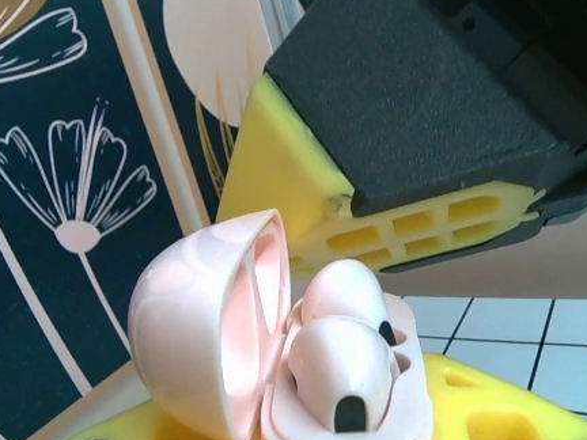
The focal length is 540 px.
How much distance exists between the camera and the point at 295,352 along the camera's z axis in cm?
6.4

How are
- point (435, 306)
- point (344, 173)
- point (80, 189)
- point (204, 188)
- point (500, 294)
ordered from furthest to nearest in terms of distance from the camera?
point (500, 294) > point (435, 306) > point (204, 188) > point (80, 189) > point (344, 173)

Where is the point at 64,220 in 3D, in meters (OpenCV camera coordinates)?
(-0.205, 0.000, 0.503)

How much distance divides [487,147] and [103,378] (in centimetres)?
51.3

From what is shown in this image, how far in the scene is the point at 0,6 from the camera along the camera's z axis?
1.522ft

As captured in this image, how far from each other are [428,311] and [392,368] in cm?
65.2

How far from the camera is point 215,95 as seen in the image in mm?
663

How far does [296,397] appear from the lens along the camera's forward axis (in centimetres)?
6.3

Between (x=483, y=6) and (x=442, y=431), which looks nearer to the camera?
(x=442, y=431)

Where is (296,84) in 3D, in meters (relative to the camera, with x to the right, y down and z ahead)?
(0.001, -0.025, 0.099)

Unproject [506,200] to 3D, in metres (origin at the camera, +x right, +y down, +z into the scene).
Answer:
(0.040, -0.004, 0.098)

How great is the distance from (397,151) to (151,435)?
0.182 ft

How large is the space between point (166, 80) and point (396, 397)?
588 mm

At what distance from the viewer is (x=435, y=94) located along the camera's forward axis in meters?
0.091

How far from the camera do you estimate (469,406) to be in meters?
0.066

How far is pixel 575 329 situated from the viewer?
1.834ft

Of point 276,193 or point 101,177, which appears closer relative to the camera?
point 276,193

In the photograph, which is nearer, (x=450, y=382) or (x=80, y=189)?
(x=450, y=382)

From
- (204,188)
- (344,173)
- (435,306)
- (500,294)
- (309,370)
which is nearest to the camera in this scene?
(309,370)

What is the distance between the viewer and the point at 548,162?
0.087 metres

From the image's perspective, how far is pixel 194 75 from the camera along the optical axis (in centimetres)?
63.6

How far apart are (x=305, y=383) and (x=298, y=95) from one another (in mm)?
55

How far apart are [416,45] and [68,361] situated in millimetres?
487
